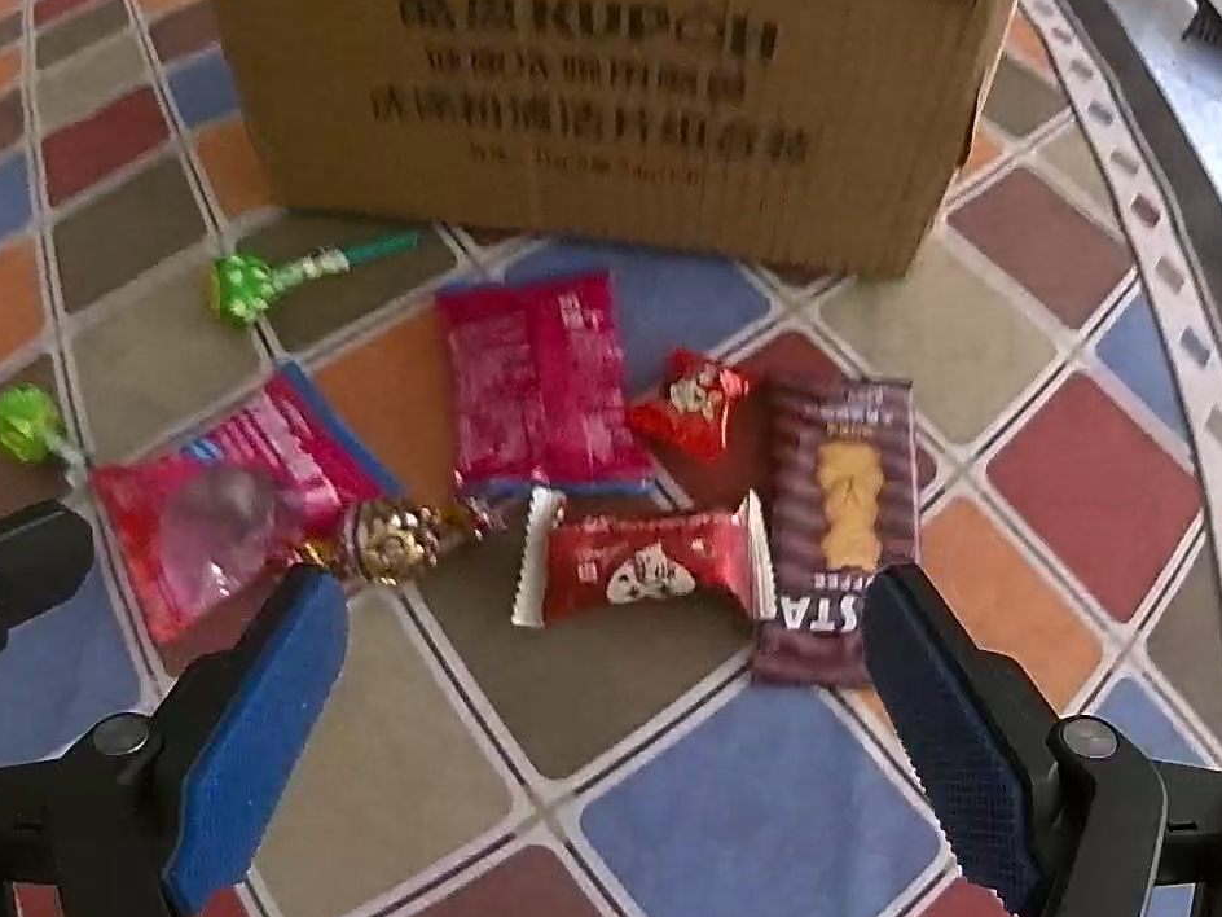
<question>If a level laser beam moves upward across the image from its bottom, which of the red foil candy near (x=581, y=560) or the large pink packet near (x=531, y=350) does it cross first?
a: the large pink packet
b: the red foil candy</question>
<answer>b: the red foil candy</answer>
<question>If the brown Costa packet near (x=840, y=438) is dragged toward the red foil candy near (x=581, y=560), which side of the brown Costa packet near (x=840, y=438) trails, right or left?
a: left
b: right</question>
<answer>b: right</answer>
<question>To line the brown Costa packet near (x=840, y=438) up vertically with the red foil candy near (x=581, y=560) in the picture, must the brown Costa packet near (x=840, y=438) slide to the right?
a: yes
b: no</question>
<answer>b: no</answer>
